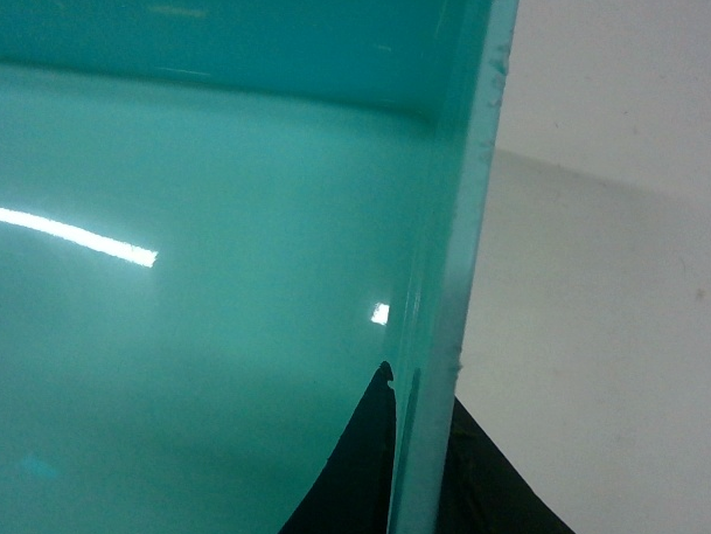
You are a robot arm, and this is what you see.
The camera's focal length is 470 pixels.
I need the actual distance from point 242,158 to point 545,119, not the on-screen one.
Answer:
Around 0.114 m, point to point.
Estimate the distance between the camera and point 189,376.
Answer:
About 0.158 m from the camera.
Depth reading at point 709,134?
Answer:
Roughly 0.171 m from the viewpoint.
Depth estimate for point 694,313, please.
Answer:
Looks like 0.154 m.
Give me the range from the camera to point 389,429.
Answer:
The camera is 0.079 m from point 389,429.
please estimate depth for point 545,119
Answer:
Approximately 0.175 m.
Could you tell me how far apart point 709,134 and point 585,338 really are?
Answer:
approx 0.093 m
Please tell me the depth of point 242,158 as seen from the camera.
Answer:
Its depth is about 0.170 m.
